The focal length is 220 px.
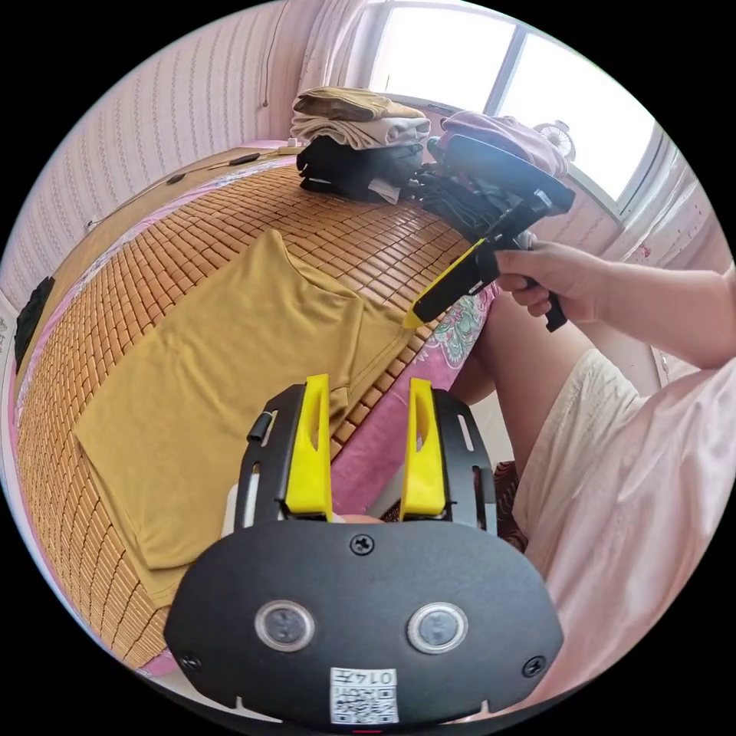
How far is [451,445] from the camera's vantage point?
80mm

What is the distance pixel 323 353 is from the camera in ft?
0.890

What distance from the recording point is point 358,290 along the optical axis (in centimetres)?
32.9

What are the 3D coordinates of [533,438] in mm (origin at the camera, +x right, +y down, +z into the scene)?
(240, 93, 259)

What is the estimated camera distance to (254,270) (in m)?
0.305

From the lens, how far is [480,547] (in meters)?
0.043

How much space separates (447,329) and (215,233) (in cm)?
55.1

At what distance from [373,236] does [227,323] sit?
13.21 inches

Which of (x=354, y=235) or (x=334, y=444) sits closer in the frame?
(x=334, y=444)

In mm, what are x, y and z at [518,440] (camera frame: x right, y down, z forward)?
(237, 105, 292)

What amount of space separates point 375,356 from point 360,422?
0.087 metres

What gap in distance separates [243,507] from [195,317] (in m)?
0.338

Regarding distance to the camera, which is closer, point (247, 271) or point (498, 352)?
point (247, 271)

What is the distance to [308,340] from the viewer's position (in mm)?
276

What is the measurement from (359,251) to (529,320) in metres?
0.340

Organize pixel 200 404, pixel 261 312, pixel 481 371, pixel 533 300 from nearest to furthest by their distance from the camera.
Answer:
pixel 533 300, pixel 200 404, pixel 261 312, pixel 481 371

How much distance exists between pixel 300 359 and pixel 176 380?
17.9 centimetres

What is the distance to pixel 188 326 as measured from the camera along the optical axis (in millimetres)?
255

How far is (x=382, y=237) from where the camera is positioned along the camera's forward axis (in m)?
0.409

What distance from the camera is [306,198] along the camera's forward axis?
0.462 meters

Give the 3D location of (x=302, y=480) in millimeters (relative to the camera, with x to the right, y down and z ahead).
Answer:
(-24, 36, 67)

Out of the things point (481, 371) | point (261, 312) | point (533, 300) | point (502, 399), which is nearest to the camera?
point (533, 300)

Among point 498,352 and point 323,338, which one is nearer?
point 323,338
